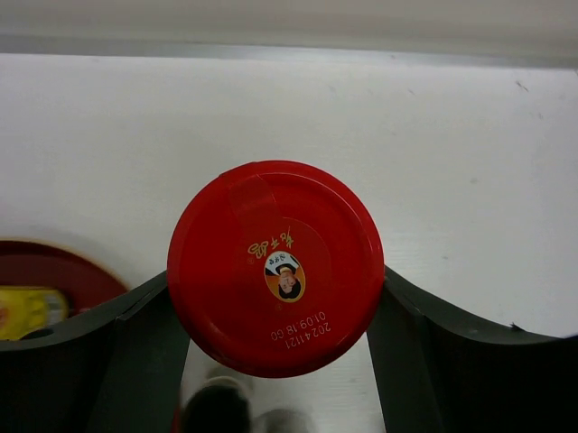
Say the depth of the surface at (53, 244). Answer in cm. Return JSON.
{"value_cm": 29.8}
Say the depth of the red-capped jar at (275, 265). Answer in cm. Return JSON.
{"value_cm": 10.7}
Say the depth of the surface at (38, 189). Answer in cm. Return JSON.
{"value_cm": 33.0}
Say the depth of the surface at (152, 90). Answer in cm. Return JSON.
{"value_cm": 36.6}
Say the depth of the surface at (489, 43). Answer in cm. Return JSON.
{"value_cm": 39.5}
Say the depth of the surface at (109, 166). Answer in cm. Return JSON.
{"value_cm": 34.2}
